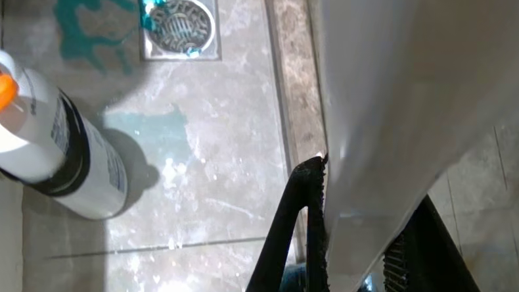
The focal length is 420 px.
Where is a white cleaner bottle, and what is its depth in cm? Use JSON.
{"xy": [23, 127], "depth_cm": 26.8}
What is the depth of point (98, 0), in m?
0.54
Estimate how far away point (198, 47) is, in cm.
55.3
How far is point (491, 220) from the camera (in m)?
0.56
